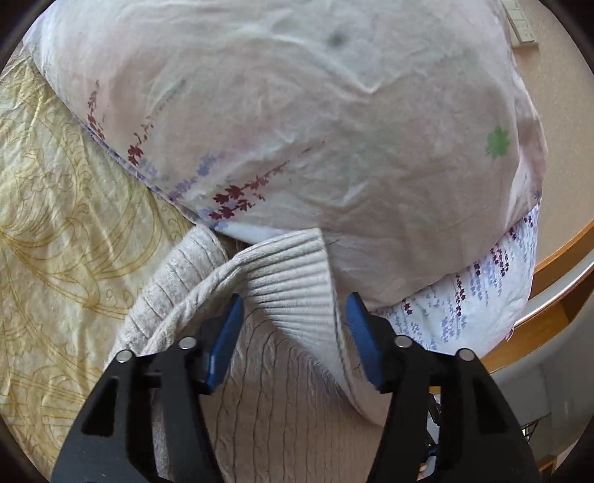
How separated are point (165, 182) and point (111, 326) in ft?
0.29

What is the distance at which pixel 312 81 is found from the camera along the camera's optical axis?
0.222 ft

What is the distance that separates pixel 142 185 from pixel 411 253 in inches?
7.77

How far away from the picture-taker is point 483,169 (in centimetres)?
9.4

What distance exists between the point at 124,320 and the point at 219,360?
0.223 feet

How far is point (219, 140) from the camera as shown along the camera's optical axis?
0.288 feet

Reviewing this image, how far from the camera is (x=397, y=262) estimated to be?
15.9 cm

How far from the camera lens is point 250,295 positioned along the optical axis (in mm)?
137

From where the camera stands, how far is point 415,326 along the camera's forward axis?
0.30 metres

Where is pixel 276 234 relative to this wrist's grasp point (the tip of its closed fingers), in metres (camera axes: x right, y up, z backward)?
(-0.011, 0.039, -0.005)

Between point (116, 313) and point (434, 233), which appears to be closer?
point (116, 313)

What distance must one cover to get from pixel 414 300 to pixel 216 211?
281mm

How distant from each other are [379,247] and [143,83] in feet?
0.52

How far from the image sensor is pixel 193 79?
0.215 ft

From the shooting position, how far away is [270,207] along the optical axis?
4.72 inches

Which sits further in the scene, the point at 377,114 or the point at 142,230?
the point at 142,230

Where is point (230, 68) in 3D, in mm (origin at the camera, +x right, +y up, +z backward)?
(-24, 64, -63)

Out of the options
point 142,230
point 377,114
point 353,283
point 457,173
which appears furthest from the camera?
point 353,283

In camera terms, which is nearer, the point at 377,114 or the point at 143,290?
the point at 377,114

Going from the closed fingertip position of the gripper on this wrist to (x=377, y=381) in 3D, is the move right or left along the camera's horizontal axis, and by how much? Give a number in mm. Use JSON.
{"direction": "right", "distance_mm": 29}

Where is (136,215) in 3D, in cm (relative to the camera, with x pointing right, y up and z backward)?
(-10.2, 1.7, -11.9)

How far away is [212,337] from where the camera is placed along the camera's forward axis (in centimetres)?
7.8

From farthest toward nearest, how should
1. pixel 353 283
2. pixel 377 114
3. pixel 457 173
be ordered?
pixel 353 283 > pixel 457 173 > pixel 377 114

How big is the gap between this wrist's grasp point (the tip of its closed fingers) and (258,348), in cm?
4.4

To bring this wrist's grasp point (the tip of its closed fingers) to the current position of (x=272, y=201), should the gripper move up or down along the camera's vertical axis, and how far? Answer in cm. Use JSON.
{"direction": "up", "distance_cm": 5.6}

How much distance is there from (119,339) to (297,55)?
0.14 m

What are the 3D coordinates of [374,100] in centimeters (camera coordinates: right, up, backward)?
(3.0, 5.4, -7.1)
